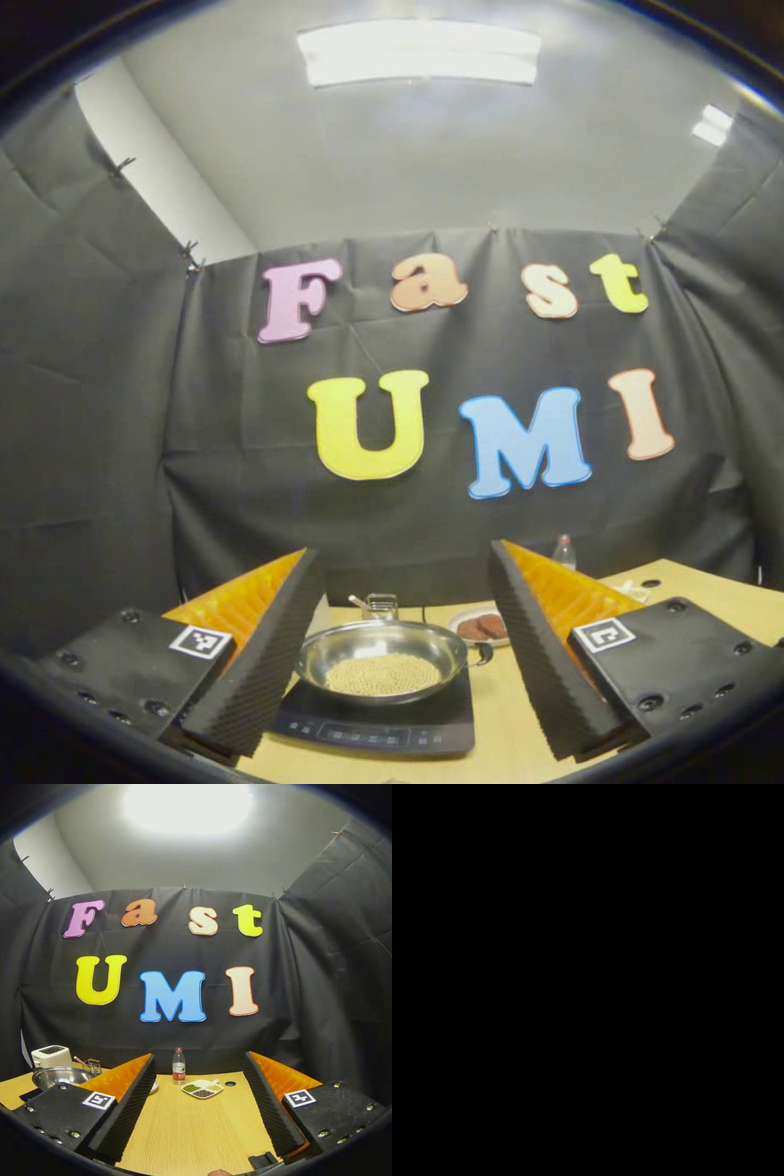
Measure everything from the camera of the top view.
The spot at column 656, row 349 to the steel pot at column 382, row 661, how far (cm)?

135.7

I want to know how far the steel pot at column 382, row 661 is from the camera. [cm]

47.6

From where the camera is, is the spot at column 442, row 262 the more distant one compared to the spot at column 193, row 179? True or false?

false

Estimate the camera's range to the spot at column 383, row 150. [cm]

198.9

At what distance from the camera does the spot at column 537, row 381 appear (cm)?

100.0

